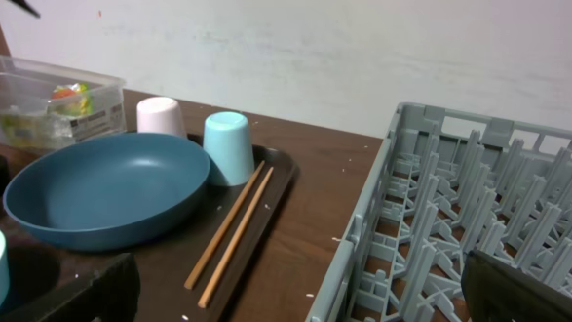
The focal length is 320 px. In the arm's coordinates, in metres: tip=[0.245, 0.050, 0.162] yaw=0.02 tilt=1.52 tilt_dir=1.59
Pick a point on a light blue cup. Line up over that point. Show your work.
Light blue cup: at (228, 146)
Spot straight below the gripper: below the image
Gap right in the image ≈ -0.092 m
Gap up in the image ≈ 0.303 m
Image right, in the arm's axes = (cos(yaw), sin(yaw)) = (cos(0.02), sin(0.02)) = (1.000, 0.020)
Image up, in the arm's axes = (-sin(yaw), cos(yaw)) = (-0.020, 1.000)
Move = gap right * image right + gap up * image up = -0.092 * (1.000, 0.020) + 0.303 * (-0.020, 1.000) = (-0.098, 0.301) m
New position = tip + move = (0.245, 0.050) + (-0.098, 0.301) = (0.147, 0.351) m
Distance to move = sqrt((-0.098)^2 + 0.301^2) = 0.317 m
Already lined up (within 0.02 m)? 0.317 >= 0.02, so no
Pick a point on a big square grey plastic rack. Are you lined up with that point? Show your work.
Big square grey plastic rack: at (471, 190)
Spot straight below the gripper: below the image
Gap right in the image ≈ 0.201 m
Gap up in the image ≈ 0.244 m
Image right, in the arm's axes = (cos(yaw), sin(yaw)) = (cos(0.02), sin(0.02)) = (1.000, 0.020)
Image up, in the arm's axes = (-sin(yaw), cos(yaw)) = (-0.020, 1.000)
Move = gap right * image right + gap up * image up = 0.201 * (1.000, 0.020) + 0.244 * (-0.020, 1.000) = (0.196, 0.248) m
New position = tip + move = (0.245, 0.050) + (0.196, 0.248) = (0.441, 0.298) m
Distance to move = sqrt(0.196^2 + 0.248^2) = 0.316 m
Lined up (within 0.02 m)? 0.316 >= 0.02, so no
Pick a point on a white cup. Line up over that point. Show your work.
White cup: at (159, 110)
Spot straight below the gripper: below the image
Gap right in the image ≈ -0.198 m
Gap up in the image ≈ 0.354 m
Image right, in the arm's axes = (cos(yaw), sin(yaw)) = (cos(0.02), sin(0.02)) = (1.000, 0.020)
Image up, in the arm's axes = (-sin(yaw), cos(yaw)) = (-0.020, 1.000)
Move = gap right * image right + gap up * image up = -0.198 * (1.000, 0.020) + 0.354 * (-0.020, 1.000) = (-0.205, 0.350) m
New position = tip + move = (0.245, 0.050) + (-0.205, 0.350) = (0.040, 0.400) m
Distance to move = sqrt((-0.205)^2 + 0.350^2) = 0.406 m
Already lined up (within 0.02 m)? 0.406 >= 0.02, so no
